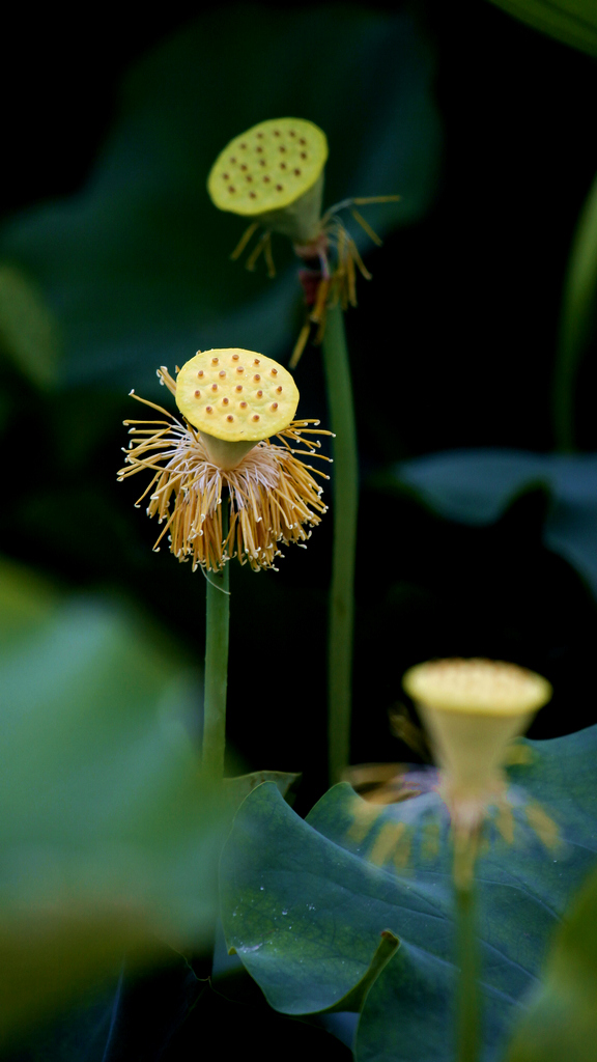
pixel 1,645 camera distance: 0.300 metres.
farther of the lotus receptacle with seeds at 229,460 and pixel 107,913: The lotus receptacle with seeds at 229,460.
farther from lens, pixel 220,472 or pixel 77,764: Pixel 220,472.
